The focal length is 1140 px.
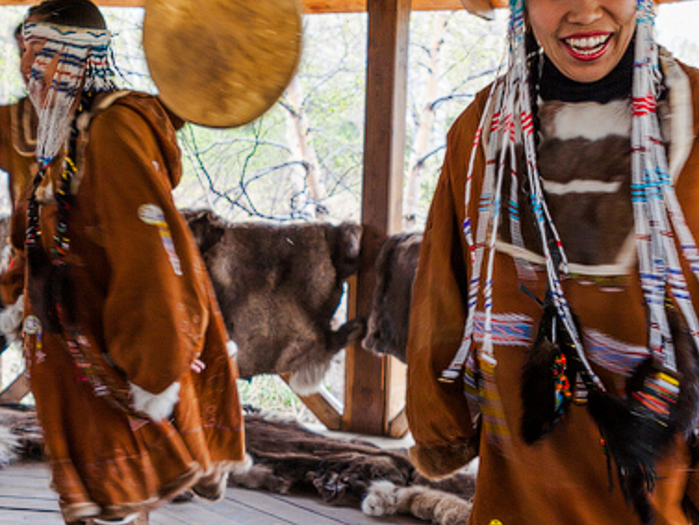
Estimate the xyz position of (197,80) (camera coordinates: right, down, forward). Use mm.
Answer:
(-354, -418, 2687)

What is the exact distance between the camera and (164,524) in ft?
13.0

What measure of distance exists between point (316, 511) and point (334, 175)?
9.27m

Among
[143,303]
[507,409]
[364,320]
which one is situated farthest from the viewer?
[364,320]

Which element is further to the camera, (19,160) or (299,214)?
(299,214)

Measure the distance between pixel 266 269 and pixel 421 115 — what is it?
7.74m

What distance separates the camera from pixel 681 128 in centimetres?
167

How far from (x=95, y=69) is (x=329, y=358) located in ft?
7.67

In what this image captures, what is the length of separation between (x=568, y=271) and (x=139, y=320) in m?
1.22

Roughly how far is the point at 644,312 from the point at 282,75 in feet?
4.05

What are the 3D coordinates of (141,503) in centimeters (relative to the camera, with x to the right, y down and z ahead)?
(-52, 60, 281)

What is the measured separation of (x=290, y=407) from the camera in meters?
13.6

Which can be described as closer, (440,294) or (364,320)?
(440,294)

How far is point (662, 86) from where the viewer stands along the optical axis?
5.61 feet

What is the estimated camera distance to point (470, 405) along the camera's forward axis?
5.99ft

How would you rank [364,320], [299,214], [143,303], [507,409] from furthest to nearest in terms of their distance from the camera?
1. [299,214]
2. [364,320]
3. [143,303]
4. [507,409]

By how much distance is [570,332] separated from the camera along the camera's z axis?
1669 mm

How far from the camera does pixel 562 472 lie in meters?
1.66

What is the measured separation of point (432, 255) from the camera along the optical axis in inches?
73.9

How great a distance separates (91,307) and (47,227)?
0.22 metres

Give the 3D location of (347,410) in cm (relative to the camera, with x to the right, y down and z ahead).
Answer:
(-1, 68, 518)

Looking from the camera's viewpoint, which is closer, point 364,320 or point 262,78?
point 262,78

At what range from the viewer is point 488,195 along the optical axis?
1.77 meters
